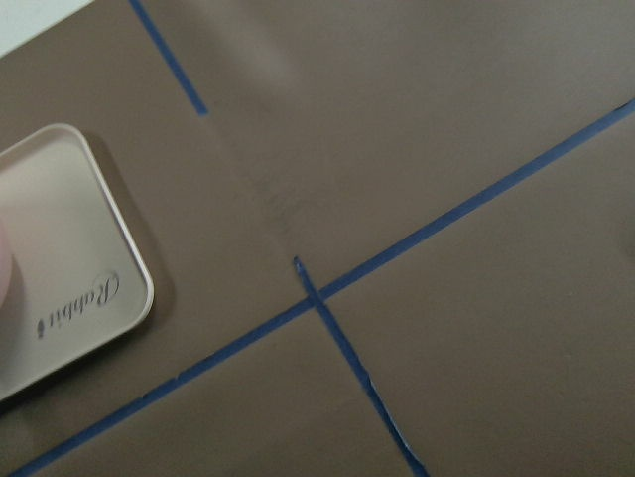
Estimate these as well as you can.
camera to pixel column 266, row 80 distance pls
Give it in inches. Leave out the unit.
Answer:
17.2
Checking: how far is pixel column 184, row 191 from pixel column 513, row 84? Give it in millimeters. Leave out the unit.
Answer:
306
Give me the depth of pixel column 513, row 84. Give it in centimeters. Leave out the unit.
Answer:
40.1
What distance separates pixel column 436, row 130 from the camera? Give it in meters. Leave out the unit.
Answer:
0.401
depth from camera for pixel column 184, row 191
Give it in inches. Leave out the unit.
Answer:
16.6
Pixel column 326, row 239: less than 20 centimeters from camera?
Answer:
No
